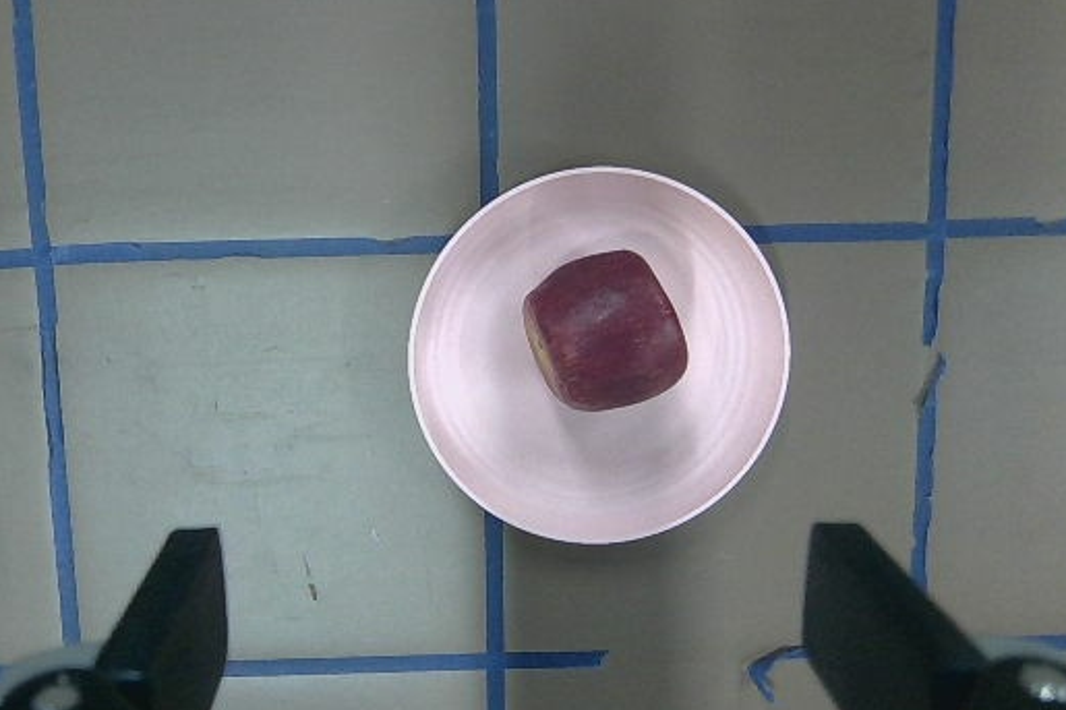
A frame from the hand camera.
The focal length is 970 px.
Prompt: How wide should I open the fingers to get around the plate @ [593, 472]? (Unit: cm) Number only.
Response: 19.6

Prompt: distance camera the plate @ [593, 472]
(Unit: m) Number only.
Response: 0.526

